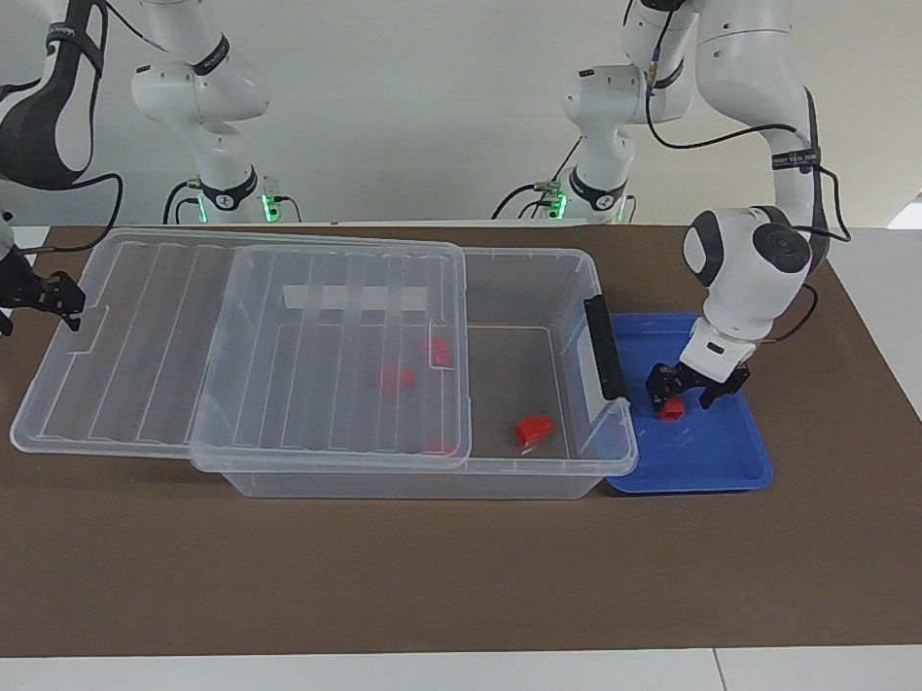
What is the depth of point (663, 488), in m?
0.896
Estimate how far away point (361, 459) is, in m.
0.750
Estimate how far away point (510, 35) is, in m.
1.560
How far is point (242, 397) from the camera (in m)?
0.800
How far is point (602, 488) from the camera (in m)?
0.911
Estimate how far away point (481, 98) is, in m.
1.703
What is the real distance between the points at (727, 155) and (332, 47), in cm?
127.1
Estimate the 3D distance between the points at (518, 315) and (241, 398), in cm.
54.6
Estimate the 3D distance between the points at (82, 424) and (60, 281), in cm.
18.4
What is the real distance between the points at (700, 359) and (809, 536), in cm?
35.4
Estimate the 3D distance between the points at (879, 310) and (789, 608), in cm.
65.7
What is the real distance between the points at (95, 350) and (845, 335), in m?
1.272
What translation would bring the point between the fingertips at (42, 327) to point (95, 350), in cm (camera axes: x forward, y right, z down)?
0.5, 7.2, 3.3
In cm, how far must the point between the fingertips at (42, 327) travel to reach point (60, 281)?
12.0
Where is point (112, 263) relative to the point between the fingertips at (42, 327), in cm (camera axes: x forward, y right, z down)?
8.8, 5.3, -10.0
